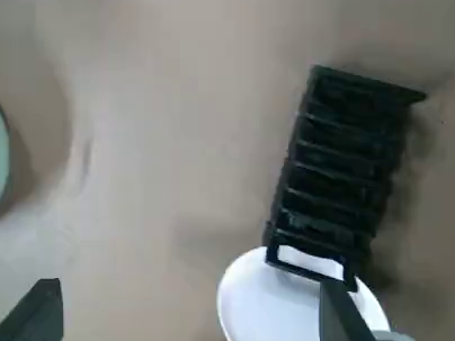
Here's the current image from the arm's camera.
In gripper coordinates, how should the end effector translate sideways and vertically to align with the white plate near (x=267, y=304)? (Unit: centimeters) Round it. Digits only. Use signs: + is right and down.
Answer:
6, 17
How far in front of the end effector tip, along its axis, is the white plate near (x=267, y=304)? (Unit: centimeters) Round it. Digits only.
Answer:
31
